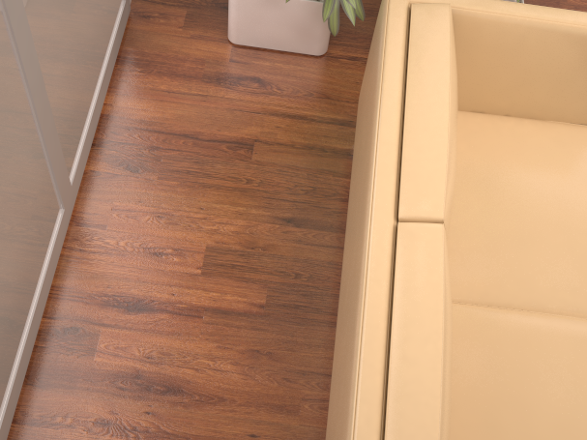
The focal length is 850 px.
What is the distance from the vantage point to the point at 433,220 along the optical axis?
2.26 metres

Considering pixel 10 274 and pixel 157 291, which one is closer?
pixel 10 274

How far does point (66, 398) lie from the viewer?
9.07 feet

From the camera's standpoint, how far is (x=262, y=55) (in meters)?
3.59

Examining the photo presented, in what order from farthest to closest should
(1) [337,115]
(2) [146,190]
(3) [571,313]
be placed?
1. (1) [337,115]
2. (2) [146,190]
3. (3) [571,313]

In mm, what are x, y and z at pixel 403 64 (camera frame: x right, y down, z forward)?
(329, -465, 2569)

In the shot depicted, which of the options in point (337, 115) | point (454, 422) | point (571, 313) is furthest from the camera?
point (337, 115)

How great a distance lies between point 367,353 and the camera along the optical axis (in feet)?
6.80

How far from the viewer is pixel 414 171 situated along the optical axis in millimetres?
2332

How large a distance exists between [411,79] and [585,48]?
2.16 feet

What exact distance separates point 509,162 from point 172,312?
1257 millimetres

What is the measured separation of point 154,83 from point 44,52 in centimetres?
94

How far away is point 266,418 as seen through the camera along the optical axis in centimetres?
278

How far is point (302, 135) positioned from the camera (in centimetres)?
339

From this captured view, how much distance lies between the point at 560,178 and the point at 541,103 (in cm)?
28

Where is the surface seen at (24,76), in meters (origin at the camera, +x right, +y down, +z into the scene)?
(-0.75, -0.40, 2.39)

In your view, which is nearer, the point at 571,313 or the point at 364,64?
the point at 571,313

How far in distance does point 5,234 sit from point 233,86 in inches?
53.6

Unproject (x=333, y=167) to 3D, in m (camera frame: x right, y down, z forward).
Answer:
(0.15, -0.20, 3.33)

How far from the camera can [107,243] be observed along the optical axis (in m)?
3.07

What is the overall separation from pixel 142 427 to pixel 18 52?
4.03 ft

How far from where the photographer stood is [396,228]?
2.28 metres

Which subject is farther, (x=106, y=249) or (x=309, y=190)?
(x=309, y=190)
